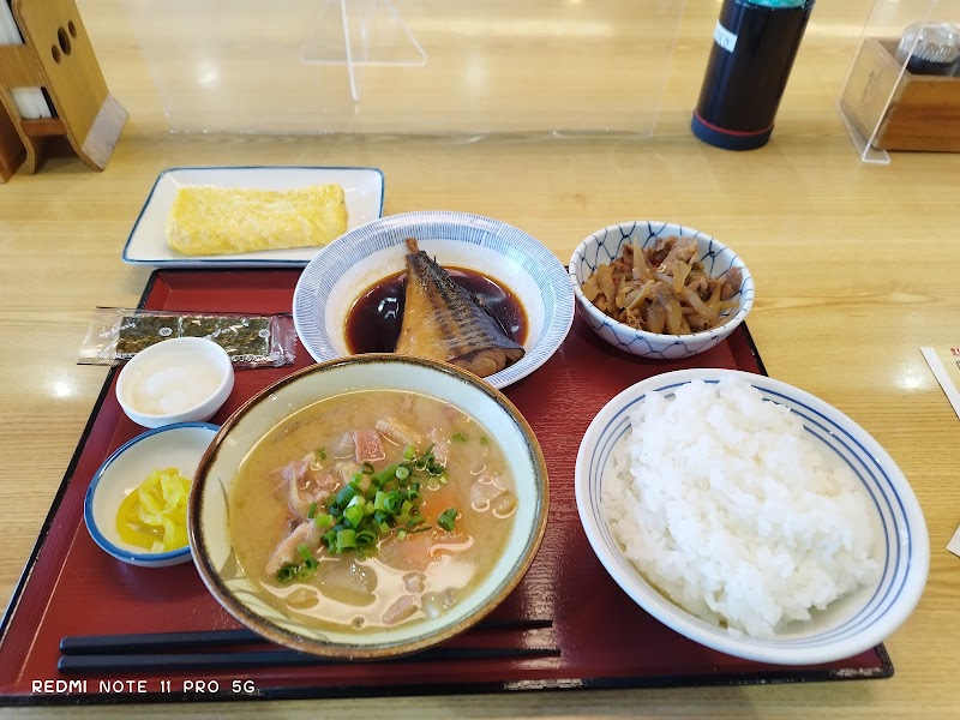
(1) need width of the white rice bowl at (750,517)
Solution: approximately 0.162 metres
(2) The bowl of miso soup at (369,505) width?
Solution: approximately 0.155 metres
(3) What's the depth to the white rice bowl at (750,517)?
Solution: approximately 0.354 metres
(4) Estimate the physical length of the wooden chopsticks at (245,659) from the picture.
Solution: approximately 0.213 metres
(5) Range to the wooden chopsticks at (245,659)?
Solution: approximately 0.348 metres
